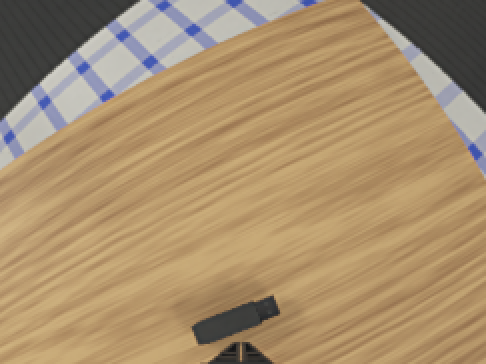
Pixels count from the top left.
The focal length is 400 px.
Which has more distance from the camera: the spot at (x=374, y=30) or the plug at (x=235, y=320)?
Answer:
the spot at (x=374, y=30)
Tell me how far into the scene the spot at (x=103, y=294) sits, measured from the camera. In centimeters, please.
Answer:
23.5 centimeters
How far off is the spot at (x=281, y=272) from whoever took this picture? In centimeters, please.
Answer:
22.8 centimeters
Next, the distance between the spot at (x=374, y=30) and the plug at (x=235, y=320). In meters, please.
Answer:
0.225 meters
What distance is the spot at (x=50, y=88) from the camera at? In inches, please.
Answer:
11.5 inches
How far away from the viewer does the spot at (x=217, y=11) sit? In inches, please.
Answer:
11.5 inches
